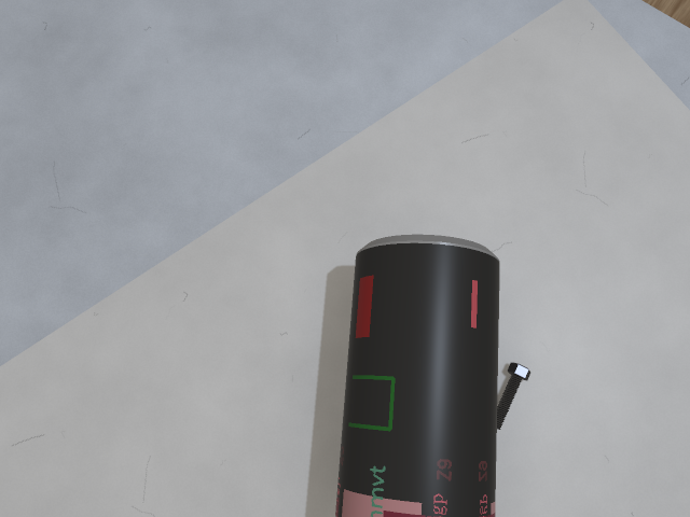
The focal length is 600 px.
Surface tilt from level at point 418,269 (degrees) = 12 deg
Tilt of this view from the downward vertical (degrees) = 14 deg
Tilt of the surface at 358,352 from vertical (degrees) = 28 deg
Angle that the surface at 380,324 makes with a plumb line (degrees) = 50 deg
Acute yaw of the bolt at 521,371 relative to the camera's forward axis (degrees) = 26 deg
